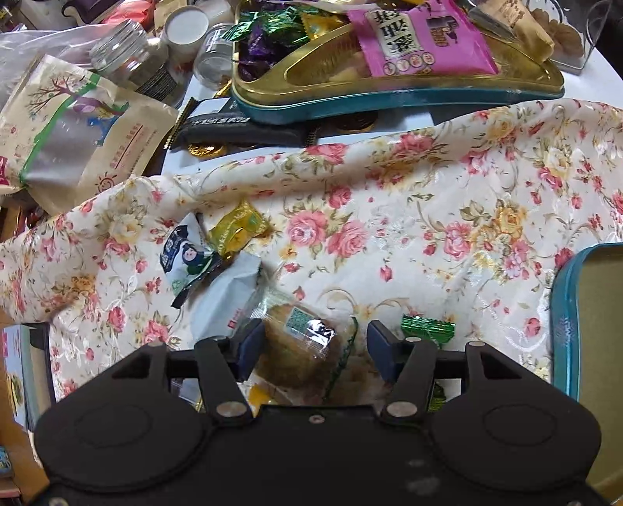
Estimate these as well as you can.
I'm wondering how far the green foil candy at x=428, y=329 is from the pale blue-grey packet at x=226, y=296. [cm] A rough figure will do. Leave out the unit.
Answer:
13
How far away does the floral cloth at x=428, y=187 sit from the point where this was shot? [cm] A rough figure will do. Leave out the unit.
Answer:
19
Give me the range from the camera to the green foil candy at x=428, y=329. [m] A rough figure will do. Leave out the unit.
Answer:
0.16
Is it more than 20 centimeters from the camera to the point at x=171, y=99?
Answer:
yes
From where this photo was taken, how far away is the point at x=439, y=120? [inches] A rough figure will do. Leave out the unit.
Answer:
8
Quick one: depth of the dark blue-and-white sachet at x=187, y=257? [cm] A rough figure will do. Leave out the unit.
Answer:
18
